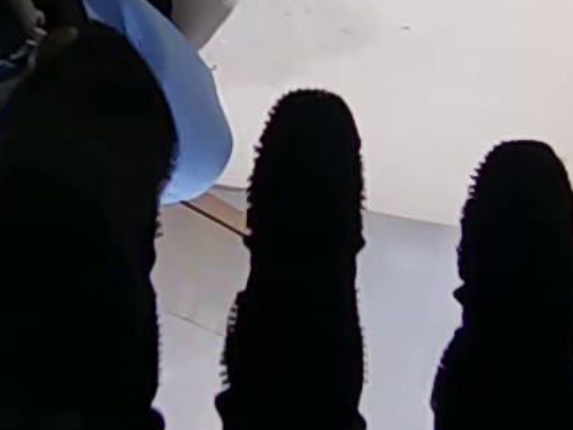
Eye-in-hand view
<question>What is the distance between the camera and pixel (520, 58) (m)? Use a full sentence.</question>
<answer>From where the picture was taken, pixel (520, 58) is about 0.228 meters away.</answer>
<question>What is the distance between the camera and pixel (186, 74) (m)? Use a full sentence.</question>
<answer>From where the picture was taken, pixel (186, 74) is about 0.185 meters away.</answer>
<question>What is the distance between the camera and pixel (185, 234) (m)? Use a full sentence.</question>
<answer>From where the picture was taken, pixel (185, 234) is about 0.705 meters away.</answer>
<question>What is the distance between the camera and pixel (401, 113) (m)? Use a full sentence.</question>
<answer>From where the picture was taken, pixel (401, 113) is about 0.317 meters away.</answer>
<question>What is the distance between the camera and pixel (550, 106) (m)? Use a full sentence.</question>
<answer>From where the picture was taken, pixel (550, 106) is about 0.275 meters away.</answer>
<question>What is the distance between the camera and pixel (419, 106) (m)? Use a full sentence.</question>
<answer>From where the picture was taken, pixel (419, 106) is about 0.302 meters away.</answer>
